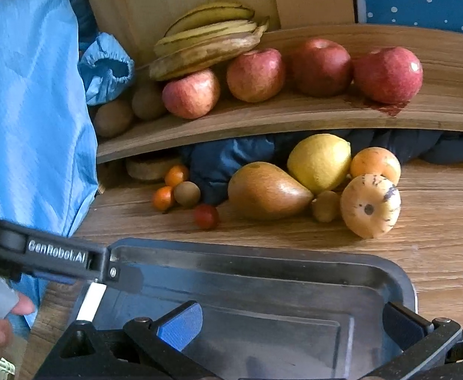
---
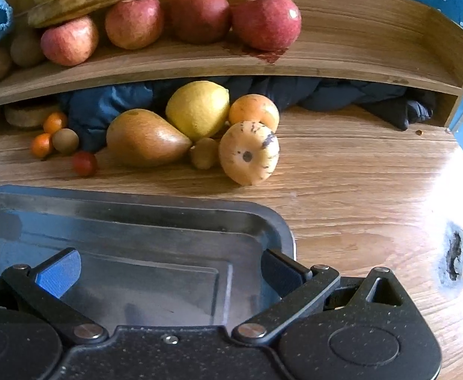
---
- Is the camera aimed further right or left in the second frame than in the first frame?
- Right.
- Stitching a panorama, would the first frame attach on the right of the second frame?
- No.
